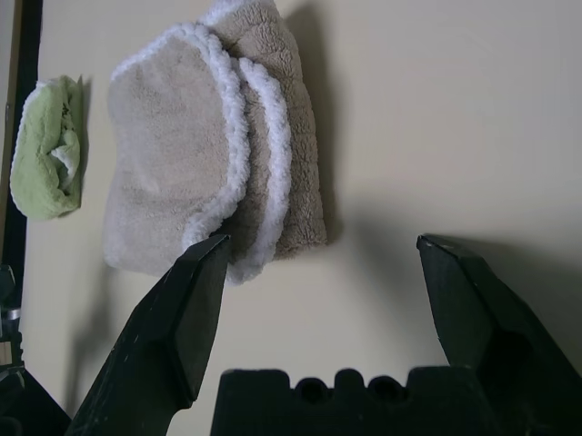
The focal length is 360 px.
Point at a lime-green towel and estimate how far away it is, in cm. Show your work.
Position in the image: (45, 177)
Edge pixels: (44, 219), (47, 82)
Size in pixels = √((47 − 44)² + (219 − 82)²) = 137 px
Physical size ≈ 16.8 cm
Distance = focal length × physical size ÷ size in pixels = 360 × 16.8 ÷ 137 = 44.1 cm
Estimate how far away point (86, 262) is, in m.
0.400
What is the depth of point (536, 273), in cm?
10.7
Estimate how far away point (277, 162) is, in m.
0.150
